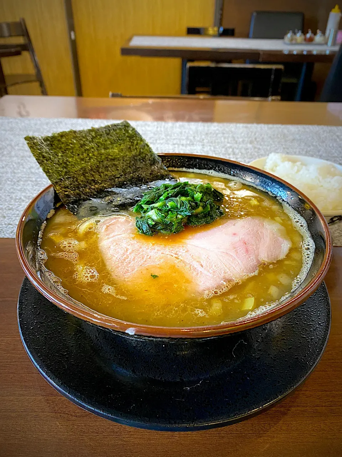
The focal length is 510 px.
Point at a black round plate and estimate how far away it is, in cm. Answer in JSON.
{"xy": [179, 397], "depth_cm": 31.8}
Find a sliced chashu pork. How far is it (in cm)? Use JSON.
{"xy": [192, 251], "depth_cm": 39.1}
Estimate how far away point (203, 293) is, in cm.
35.8
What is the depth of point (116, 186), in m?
0.47
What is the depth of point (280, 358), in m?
0.34
